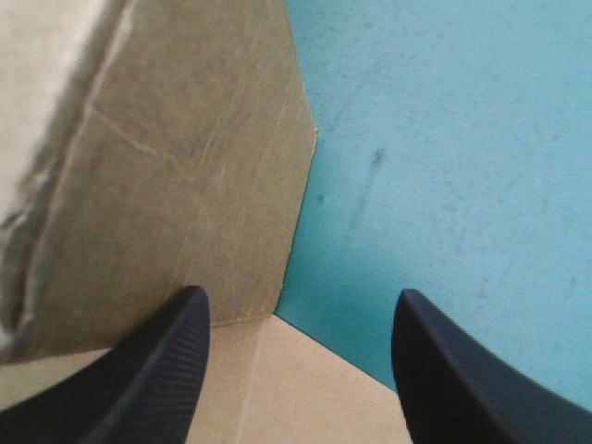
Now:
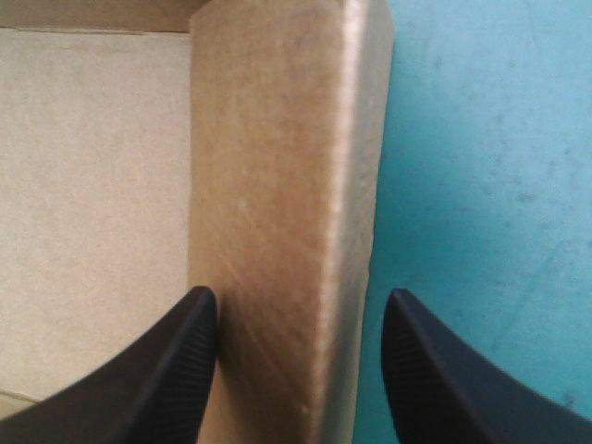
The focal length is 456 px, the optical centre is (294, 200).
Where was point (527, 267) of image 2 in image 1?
[367, 67]
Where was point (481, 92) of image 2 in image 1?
out of view
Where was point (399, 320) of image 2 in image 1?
on the gripper
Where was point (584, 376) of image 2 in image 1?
[392, 139]
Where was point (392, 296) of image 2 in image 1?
on the gripper
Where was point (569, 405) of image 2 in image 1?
[381, 159]
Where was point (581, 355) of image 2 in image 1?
[392, 125]
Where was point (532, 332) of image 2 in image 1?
[364, 108]
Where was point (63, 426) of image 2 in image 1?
on the gripper
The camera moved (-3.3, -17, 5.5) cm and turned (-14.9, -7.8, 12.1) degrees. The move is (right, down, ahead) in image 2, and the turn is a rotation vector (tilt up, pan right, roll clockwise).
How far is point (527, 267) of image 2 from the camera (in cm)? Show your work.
In image 1: (367, 67)
Lens distortion: small
Corrected for the turn = (367, 67) rotated by (14.9, 7.8, -12.1) degrees = (398, -104)
Shift in y = -104 - 267 = -371 px
Pixels from centre = -104 - 200 = -304 px
Depth = (focal length * move down - pixels from centre * move ahead) / shift = (456 * (-17) - (-304) * 5.5) / (-371) = (-7752 - (-1672)) / (-371) = -6080 / (-371) = 16.4 cm
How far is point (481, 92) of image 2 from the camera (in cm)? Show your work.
In image 1: out of view, so can't triangulate
Estimated depth ~ 16.0 cm
